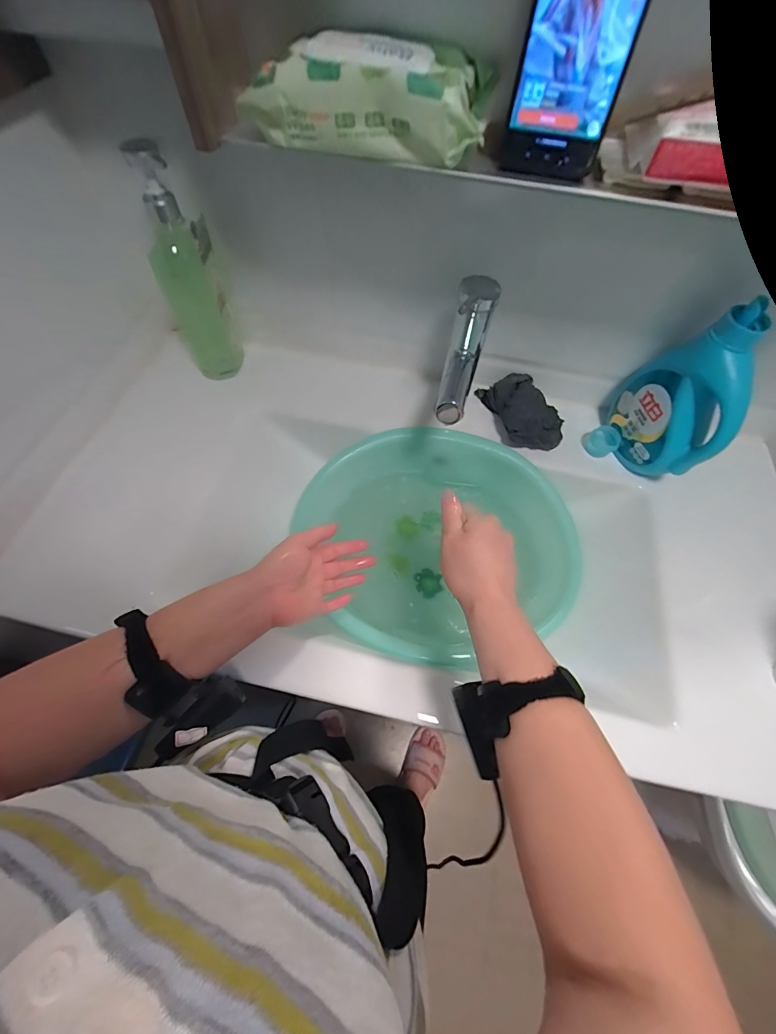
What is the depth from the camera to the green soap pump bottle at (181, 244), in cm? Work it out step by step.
Edges: (146, 139), (218, 380)
Actual size across the line of sight ≈ 34.8 cm
Size in pixels = sqrt((218 - 146)^2 + (380 - 139)^2) = 252 px
Focal length ≈ 380 px
Distance from the camera = focal length * actual size / size in pixels = 380 * 34.8 / 252 = 52.5 cm
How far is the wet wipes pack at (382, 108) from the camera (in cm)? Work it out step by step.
Edges: (239, 95), (485, 129)
Actual size across the line of sight ≈ 20.1 cm
Size in pixels = sqrt((485 - 239)^2 + (129 - 95)^2) = 248 px
Distance from the camera = focal length * actual size / size in pixels = 380 * 20.1 / 248 = 30.8 cm
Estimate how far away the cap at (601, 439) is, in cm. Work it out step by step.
Edges: (584, 451), (620, 432)
Actual size across the line of sight ≈ 6.0 cm
Size in pixels = sqrt((620 - 584)^2 + (451 - 432)^2) = 41 px
Distance from the camera = focal length * actual size / size in pixels = 380 * 6.0 / 41 = 55.6 cm
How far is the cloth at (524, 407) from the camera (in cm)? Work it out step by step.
Edges: (502, 378), (549, 451)
Actual size across the line of sight ≈ 13.0 cm
Size in pixels = sqrt((549 - 502)^2 + (451 - 378)^2) = 87 px
Distance from the camera = focal length * actual size / size in pixels = 380 * 13.0 / 87 = 56.8 cm
